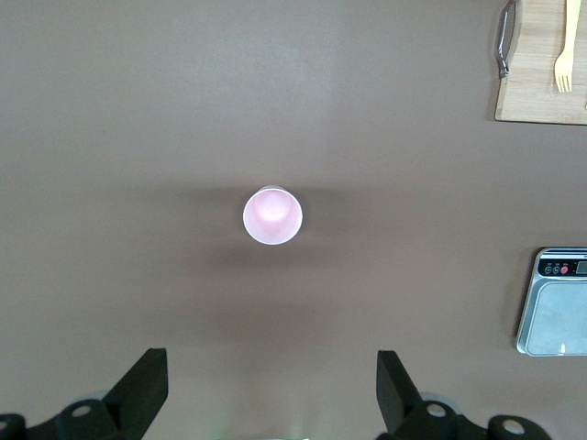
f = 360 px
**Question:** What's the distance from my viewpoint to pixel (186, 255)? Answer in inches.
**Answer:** 21.8 inches

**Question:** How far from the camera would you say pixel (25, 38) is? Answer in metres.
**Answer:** 0.453 metres

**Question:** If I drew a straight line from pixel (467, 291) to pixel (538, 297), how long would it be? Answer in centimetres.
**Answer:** 11.3 centimetres

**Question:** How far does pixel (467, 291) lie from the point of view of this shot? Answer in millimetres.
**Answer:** 612 millimetres

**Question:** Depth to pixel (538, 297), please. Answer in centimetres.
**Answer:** 59.2 centimetres

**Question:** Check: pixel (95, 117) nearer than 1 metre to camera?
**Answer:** yes

